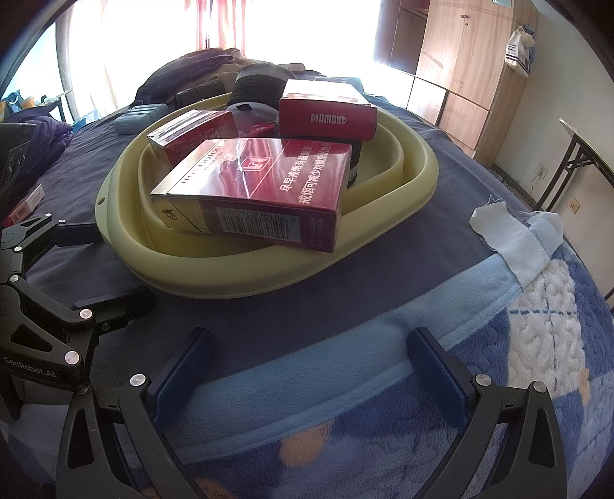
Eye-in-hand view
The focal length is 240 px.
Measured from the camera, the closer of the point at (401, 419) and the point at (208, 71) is the point at (401, 419).
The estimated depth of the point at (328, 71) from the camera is 1.433m.
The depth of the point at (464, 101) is 0.983m.
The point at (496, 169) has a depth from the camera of 1.240m.
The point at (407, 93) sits 1.363m from the camera.
